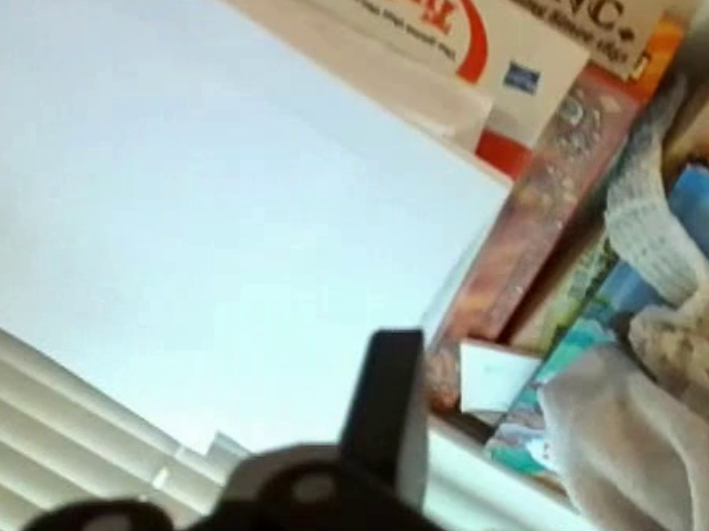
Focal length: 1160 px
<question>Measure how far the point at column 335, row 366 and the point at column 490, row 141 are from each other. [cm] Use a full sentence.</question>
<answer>distance from the point at column 335, row 366 to the point at column 490, row 141 is roughly 16.8 cm</answer>
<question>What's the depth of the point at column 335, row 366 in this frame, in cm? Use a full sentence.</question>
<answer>Measured from the camera, the point at column 335, row 366 is 53.3 cm away.</answer>
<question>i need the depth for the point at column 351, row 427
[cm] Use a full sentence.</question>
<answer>Along the camera's viewing axis, the point at column 351, row 427 is 13.2 cm out.</answer>
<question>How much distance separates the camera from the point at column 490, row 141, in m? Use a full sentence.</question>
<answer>Relative to the camera, the point at column 490, row 141 sits at a depth of 0.402 m.</answer>
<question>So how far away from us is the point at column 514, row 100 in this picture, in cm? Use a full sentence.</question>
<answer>From where the picture was taken, the point at column 514, row 100 is about 40.0 cm away.</answer>
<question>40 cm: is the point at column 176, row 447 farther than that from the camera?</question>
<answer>Yep</answer>
